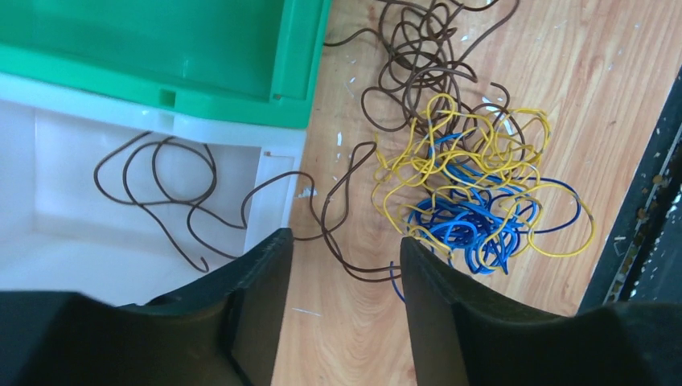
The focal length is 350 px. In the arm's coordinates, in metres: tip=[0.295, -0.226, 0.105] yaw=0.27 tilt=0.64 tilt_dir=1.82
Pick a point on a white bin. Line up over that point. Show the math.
White bin: at (277, 133)
Spot straight below the gripper: (345, 192)
Error right in the image ≈ -0.033 m
Error up in the image ≈ 0.042 m
Image right, in the arm's axes = (cos(yaw), sin(yaw)) = (cos(0.27), sin(0.27)) = (0.964, 0.267)
Image up, in the arm's axes = (-sin(yaw), cos(yaw)) = (-0.267, 0.964)
Move = error right × image right + error up × image up = -0.033 × (0.964, 0.267) + 0.042 × (-0.267, 0.964) = (-0.043, 0.032) m
Goal = tip + move = (0.295, -0.226) + (-0.043, 0.032) = (0.252, -0.194) m
Distance to move = √((-0.043)² + 0.032²) = 0.054 m
Lined up before moving (within 0.02 m)? 0.054 ≥ 0.02, so no
